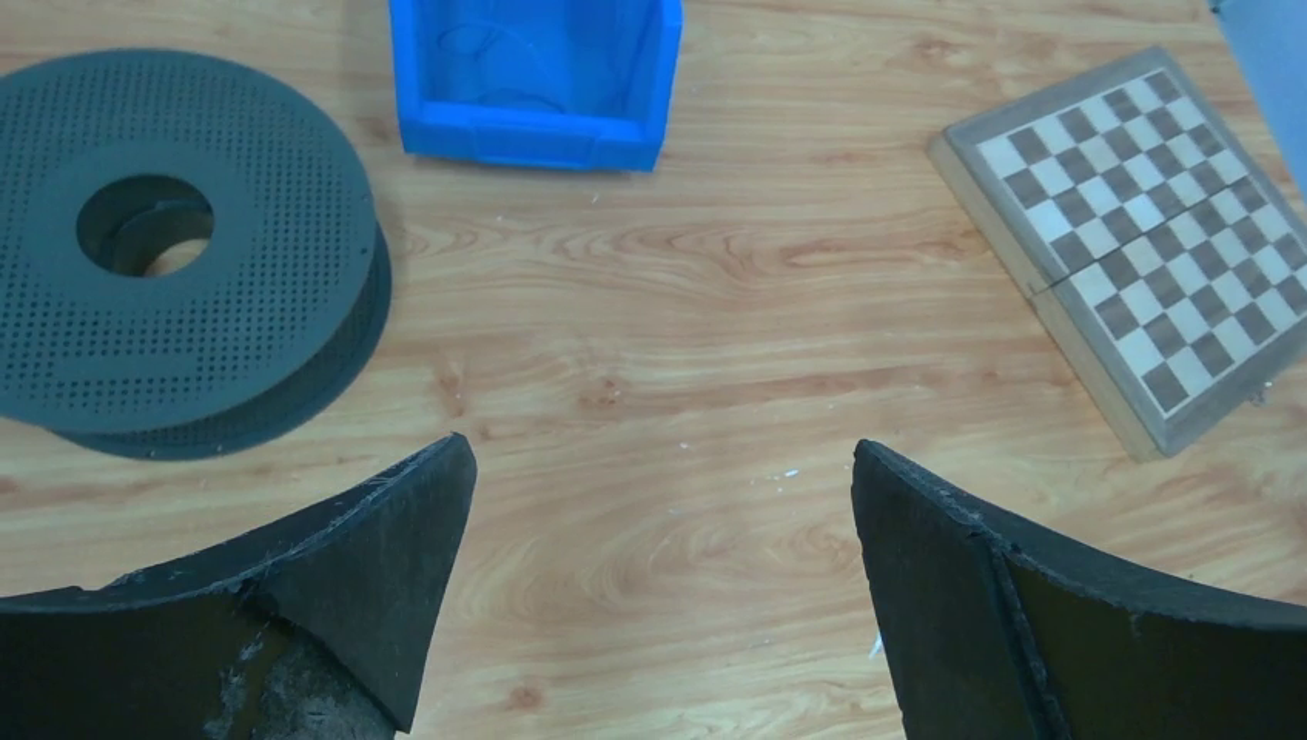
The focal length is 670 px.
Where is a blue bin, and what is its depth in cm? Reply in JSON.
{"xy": [532, 77], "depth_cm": 45.9}
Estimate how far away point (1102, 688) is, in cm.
6.6
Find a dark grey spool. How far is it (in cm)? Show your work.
Pixel: (165, 150)
Edges: (195, 54), (195, 457)
Size in the image = 457 - 54 = 403 px
Actual size: about 20.5 cm
Depth = focal length * actual size / size in the image = 670 * 20.5 / 403 = 34.1 cm
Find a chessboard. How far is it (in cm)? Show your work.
Pixel: (1141, 227)
Edges: (1047, 88), (1253, 394)
Size in the image = sqrt((1253 - 1047)^2 + (394 - 88)^2) = 369 px
Actual size: about 28.8 cm
Depth = focal length * actual size / size in the image = 670 * 28.8 / 369 = 52.3 cm
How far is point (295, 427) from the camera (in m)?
0.356
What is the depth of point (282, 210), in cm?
32.4
